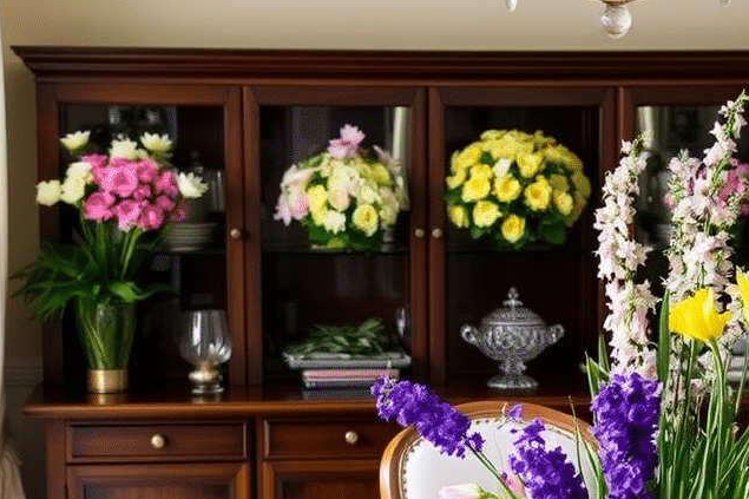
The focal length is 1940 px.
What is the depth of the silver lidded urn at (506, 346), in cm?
535.5
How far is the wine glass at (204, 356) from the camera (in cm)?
518.8
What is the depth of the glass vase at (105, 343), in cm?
514.8
